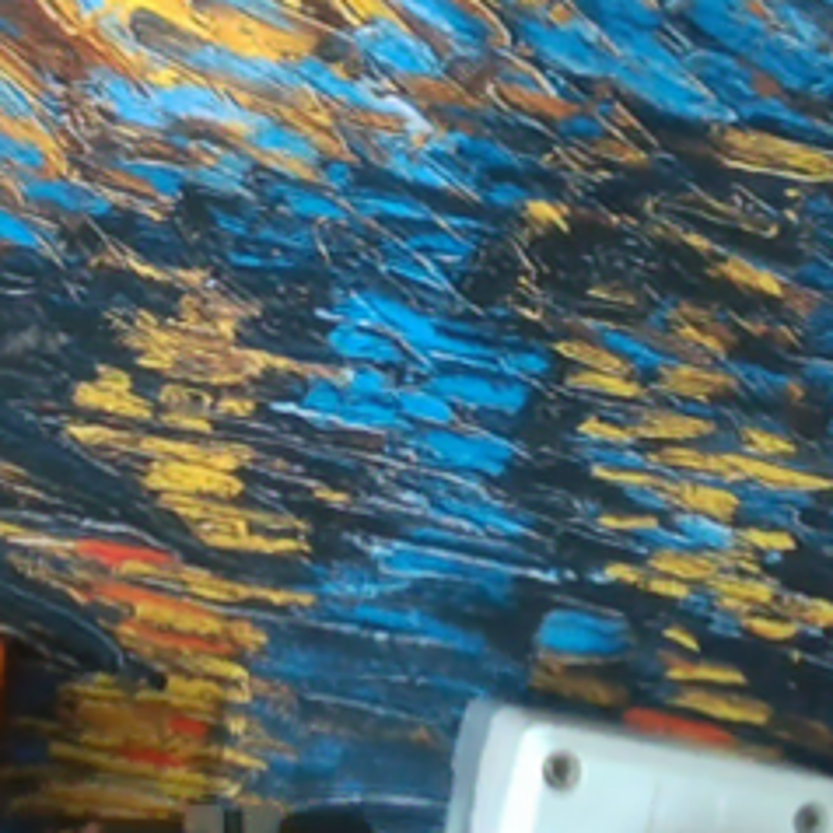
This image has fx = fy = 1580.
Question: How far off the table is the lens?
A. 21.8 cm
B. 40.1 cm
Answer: B

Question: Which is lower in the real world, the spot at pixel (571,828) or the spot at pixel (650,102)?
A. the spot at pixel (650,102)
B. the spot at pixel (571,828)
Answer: A

